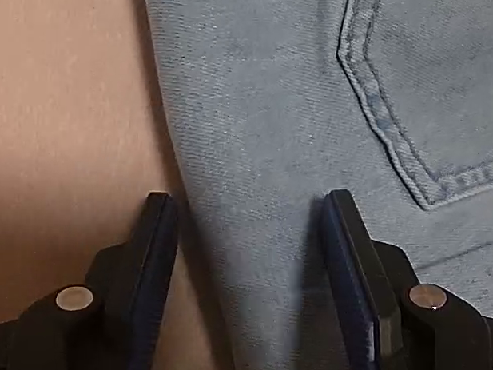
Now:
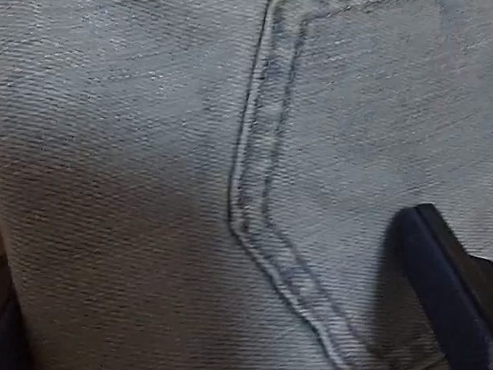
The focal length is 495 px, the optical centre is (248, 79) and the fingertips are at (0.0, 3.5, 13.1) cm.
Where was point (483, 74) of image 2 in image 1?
out of view
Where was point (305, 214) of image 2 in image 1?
[393, 56]
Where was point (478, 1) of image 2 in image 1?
out of view
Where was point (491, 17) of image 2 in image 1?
out of view
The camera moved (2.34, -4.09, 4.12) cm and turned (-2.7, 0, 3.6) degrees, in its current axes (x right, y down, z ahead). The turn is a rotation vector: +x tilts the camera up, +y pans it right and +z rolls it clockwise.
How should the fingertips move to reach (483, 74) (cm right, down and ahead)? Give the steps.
In image 1: out of view, so can't triangulate
Depth by eye ≈ 11.2 cm
Right of the camera ≈ 5.8 cm
Down from the camera ≈ -0.1 cm
From the fingertips = (right, down, depth) - fingertips = (5.8, -0.1, 11.2) - (0.0, 3.5, 13.1) = (5.8, -3.6, -1.9) cm
Is that point where the fingertips would close? no
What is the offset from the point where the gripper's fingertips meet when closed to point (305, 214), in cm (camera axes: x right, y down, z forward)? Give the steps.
In image 1: (393, 56)
Lens distortion: small
With the camera's turn undone = (393, 56) rotated by (2.7, 0, -3.6) degrees = (391, 23)
Disparity in y = 23 - 214 = -191 px
Pixels from centre = 23 - 79 = -56 px
Depth = (focal length * move down - pixels from centre * move ahead) / disparity = (495 * (-4.09) - (-56) * 4.12) / (-191) = (-2024.55 - (-230.72)) / (-191) = -1793.83 / (-191) = 9.4 cm
Right of the camera = (x - centre x) * depth / focal length = (305 - 248) * 9.4 / 495 = 1.1 cm
Down from the camera = (y - centre y) * depth / focal length = (214 - 79) * 9.4 / 495 = 2.6 cm
From the fingertips = (right, down, depth) - fingertips = (1.1, 2.6, 9.4) - (0.0, 3.5, 13.1) = (1.1, -0.9, -3.7) cm
Is that point where the fingertips would close? maybe
